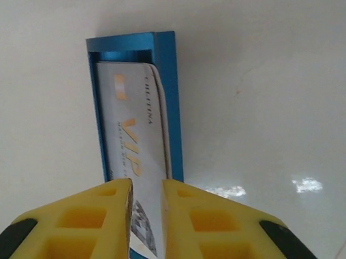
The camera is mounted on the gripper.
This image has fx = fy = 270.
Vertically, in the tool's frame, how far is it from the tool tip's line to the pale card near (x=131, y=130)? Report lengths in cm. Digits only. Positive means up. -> +0.8
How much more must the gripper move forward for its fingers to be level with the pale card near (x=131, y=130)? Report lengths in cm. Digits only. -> 2.7
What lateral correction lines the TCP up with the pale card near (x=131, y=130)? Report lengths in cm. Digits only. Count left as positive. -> +0.6
